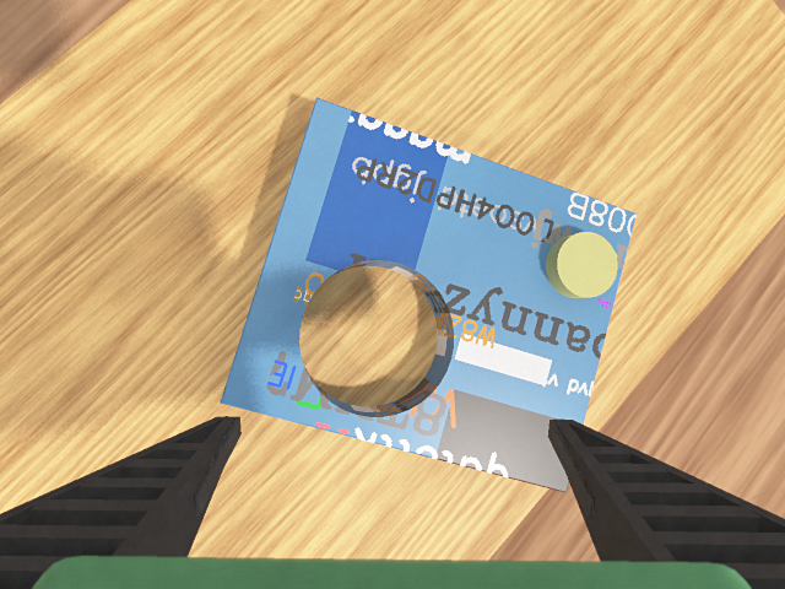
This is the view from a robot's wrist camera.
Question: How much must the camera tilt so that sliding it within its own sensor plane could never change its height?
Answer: 11 deg.

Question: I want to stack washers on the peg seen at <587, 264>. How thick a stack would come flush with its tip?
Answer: 0.7 cm.

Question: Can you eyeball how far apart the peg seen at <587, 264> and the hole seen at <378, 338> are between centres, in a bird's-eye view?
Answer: 6.7 cm.

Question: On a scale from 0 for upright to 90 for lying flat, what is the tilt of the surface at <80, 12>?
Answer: 90 deg.

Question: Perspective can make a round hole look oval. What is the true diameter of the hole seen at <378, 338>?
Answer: 4.6 cm.

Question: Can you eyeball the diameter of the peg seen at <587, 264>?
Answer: 2.0 cm.

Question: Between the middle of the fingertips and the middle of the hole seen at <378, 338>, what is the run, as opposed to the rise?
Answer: 1.7 cm.

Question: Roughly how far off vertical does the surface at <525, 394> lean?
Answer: 90 deg.

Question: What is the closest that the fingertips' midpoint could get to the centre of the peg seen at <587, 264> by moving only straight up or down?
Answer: 7.8 cm.

